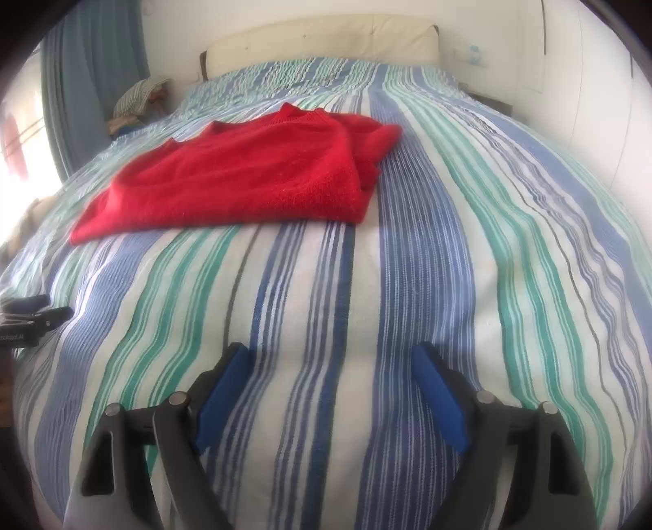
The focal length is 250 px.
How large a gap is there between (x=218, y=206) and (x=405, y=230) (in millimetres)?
115

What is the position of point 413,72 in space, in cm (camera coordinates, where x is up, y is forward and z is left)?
(107.0, 91.2, -43.4)

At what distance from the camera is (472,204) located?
14.3 cm

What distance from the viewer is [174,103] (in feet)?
5.148

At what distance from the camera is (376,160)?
18.0 centimetres

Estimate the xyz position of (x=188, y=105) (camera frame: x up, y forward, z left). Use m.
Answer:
(1.155, 1.168, 0.938)

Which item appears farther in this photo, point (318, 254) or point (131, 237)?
point (131, 237)

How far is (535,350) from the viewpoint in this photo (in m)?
0.075

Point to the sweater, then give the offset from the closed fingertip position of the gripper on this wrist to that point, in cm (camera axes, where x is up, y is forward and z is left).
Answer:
[244,183], offset (10.4, 3.2, 6.1)

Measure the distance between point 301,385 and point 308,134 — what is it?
23.7 centimetres

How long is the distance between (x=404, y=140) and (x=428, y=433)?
0.259 meters

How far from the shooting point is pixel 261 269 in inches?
4.50

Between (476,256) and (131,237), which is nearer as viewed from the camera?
(476,256)

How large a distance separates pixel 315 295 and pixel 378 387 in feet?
0.145

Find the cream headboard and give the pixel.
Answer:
(321, 44)

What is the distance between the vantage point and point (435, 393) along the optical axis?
66 mm

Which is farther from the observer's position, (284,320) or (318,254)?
(318,254)

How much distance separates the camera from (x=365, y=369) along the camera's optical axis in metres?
0.081

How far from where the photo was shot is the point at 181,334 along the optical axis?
93 millimetres
